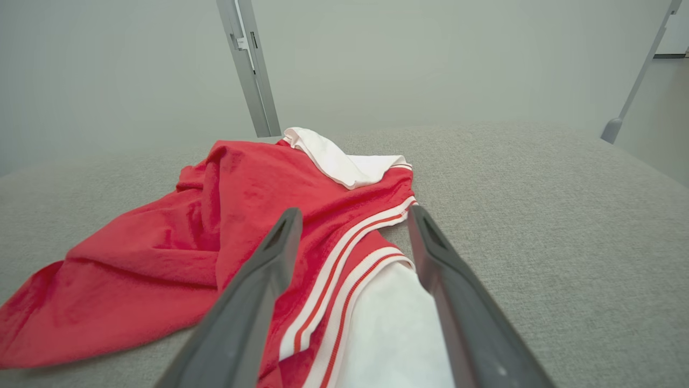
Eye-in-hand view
Depth comparison between the garment at (161, 254) and the spot at pixel (601, 145): which is farther?
A) the garment at (161, 254)
B) the spot at pixel (601, 145)
=> B
how far away is the spot at pixel (323, 61) from the garment at (161, 254)
A) 0.590 metres
B) 0.991 metres
=> A
Tell me the distance from the viewpoint to the spot at pixel (323, 61).
A) 1.120 metres
B) 0.642 metres
C) 0.368 metres
=> B
How far back from the lens is the spot at pixel (603, 246)?
A) 0.206 metres
B) 0.100 metres
=> A
Check whether the distance from the camera to the spot at pixel (583, 282) exceeds 0.08 metres.
A) No
B) Yes
=> B
need distance the spot at pixel (392, 138) to the spot at pixel (458, 145)
A) 0.354 metres
B) 0.179 metres
C) 0.091 metres
=> C
Say whether the spot at pixel (458, 145) is located less than 0.65 metres from the camera that shot this.
A) No
B) Yes
=> B
